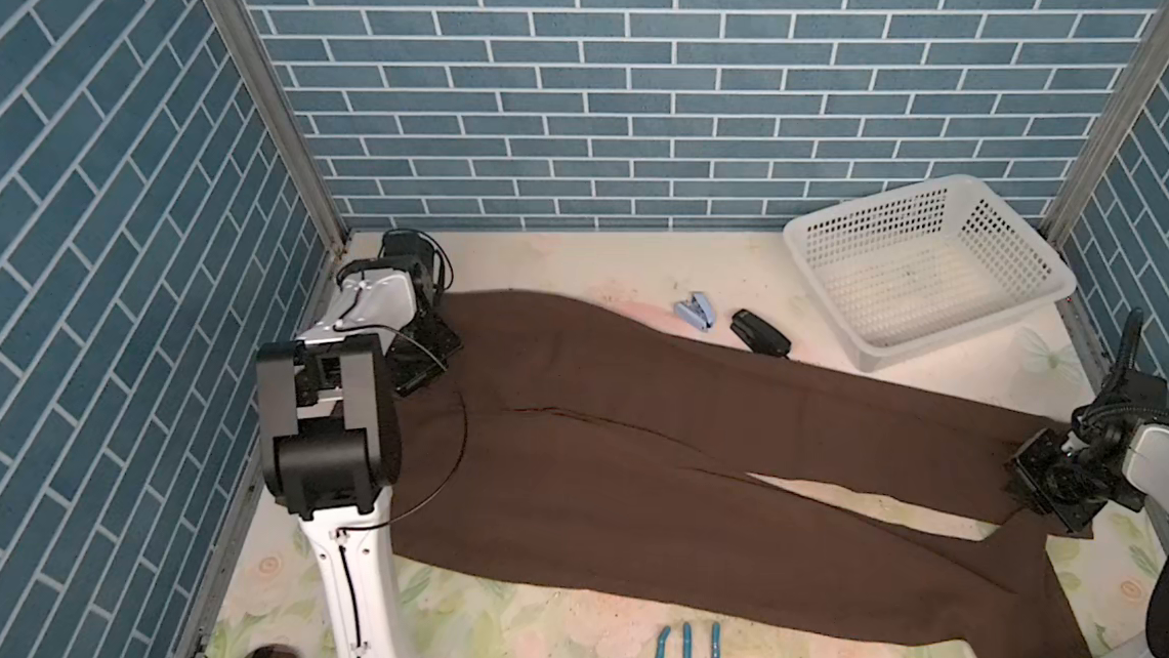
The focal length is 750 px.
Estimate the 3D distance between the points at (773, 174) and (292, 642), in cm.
88.9
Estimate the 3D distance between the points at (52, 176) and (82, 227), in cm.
5.5
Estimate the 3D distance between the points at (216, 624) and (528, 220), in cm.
70.3
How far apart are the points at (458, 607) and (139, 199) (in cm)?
56.4
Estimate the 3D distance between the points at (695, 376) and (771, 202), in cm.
32.8
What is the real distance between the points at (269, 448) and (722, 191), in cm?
79.3
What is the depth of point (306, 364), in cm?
62.4
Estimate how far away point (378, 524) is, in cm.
62.2
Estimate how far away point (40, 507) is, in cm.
67.3
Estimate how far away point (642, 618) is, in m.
0.853
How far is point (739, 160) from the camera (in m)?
1.154
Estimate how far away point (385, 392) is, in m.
0.615
